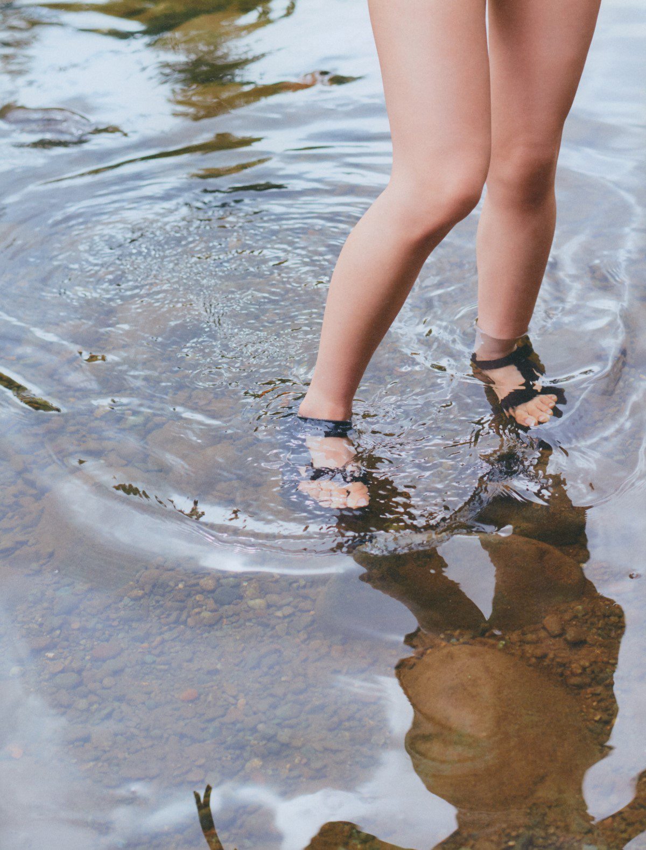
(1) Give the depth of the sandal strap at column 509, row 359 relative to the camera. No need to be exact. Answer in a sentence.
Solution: Judging by eye, the sandal strap at column 509, row 359 is 1.5 meters from the camera.
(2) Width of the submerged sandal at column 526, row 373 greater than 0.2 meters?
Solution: no
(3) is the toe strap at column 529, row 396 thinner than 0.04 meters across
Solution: yes
